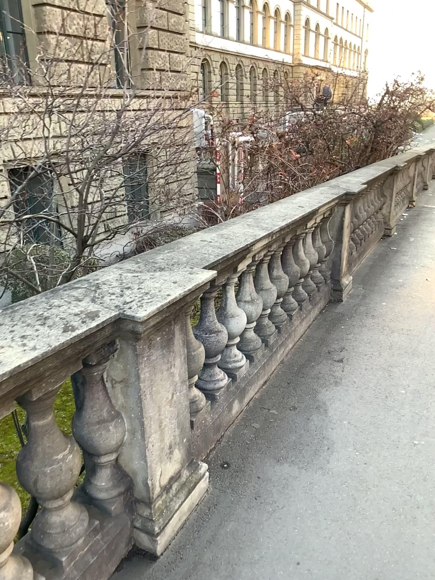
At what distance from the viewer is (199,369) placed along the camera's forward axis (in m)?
2.49

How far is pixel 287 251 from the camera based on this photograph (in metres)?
3.41

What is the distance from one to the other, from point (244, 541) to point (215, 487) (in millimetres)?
334

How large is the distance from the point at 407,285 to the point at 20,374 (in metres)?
4.38

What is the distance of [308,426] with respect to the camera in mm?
2668

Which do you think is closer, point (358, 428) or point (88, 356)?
point (88, 356)

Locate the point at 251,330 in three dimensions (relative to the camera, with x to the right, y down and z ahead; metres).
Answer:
(0.21, 0.29, 2.94)

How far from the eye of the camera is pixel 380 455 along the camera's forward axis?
2.43 m

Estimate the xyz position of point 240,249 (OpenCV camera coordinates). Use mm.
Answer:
(114, -166, 2316)

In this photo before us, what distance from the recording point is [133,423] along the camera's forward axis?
1.75 m

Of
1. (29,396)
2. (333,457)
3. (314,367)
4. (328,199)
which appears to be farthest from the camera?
(328,199)

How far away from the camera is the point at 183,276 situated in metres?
1.78

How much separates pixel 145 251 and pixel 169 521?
1119 mm

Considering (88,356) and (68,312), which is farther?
(88,356)

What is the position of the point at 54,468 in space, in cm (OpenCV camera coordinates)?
(-51, 58, 150)

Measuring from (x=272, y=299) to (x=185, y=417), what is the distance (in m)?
1.33

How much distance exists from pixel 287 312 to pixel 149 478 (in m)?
1.94

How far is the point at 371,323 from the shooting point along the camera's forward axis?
4027mm

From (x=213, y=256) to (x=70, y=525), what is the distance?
1142mm

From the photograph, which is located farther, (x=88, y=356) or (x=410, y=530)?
(x=410, y=530)

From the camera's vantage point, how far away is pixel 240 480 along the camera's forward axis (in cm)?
225

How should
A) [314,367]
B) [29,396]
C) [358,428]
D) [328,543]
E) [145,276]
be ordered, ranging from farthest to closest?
1. [314,367]
2. [358,428]
3. [328,543]
4. [145,276]
5. [29,396]

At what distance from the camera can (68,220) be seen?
2125mm
